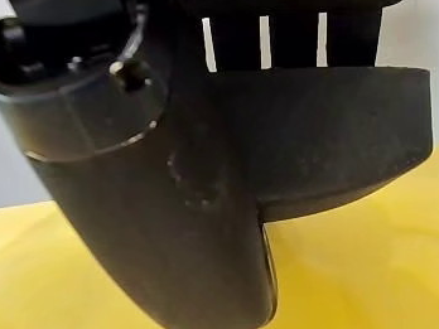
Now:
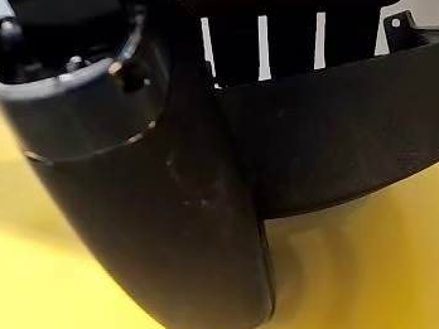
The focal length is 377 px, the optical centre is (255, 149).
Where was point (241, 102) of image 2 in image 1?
on the gripper
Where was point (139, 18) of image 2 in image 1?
on the gripper
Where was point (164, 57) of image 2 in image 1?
on the gripper
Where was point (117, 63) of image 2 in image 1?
on the gripper
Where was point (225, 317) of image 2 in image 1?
on the gripper
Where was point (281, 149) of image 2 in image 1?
moved
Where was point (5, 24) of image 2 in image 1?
on the gripper
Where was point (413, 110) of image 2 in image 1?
moved
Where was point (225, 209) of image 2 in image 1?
on the gripper
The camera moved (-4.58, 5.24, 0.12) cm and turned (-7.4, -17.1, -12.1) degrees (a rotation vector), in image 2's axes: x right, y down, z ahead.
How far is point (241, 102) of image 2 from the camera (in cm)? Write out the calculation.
In image 1: it moves with the camera, so can't triangulate
Depth by eye: about 6.8 cm
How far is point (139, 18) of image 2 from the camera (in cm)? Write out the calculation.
In image 1: it moves with the camera, so can't triangulate
Depth by eye: about 5.1 cm
